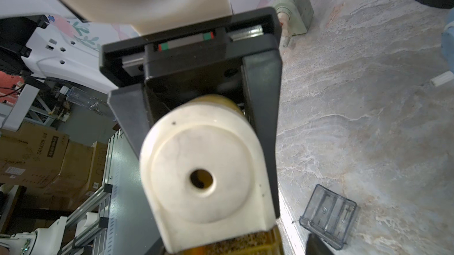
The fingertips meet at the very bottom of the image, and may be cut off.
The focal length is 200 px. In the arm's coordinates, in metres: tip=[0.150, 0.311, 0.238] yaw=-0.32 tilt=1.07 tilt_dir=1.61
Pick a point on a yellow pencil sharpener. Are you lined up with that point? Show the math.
Yellow pencil sharpener: at (204, 174)
Where the gripper would land if lowered straight down: (243, 243)
Gap right in the image ≈ 0.009 m (measured parallel to the ground, though from here the point appears left of the landing spot)
Gap up in the image ≈ 0.020 m
Image right, in the arm's axes = (cos(yaw), sin(yaw)) = (cos(-0.32), sin(-0.32)) = (0.949, -0.315)
Image up, in the arm's axes = (-sin(yaw), cos(yaw)) = (0.315, 0.949)
Move = gap right × image right + gap up × image up = 0.009 × (0.949, -0.315) + 0.020 × (0.315, 0.949) = (0.015, 0.016) m
New position = tip + move = (0.150, 0.311) + (0.015, 0.016) = (0.165, 0.327) m
Distance to move = √(0.015² + 0.016²) = 0.022 m
Lined up (within 0.02 m)? 0.022 ≥ 0.02, so no
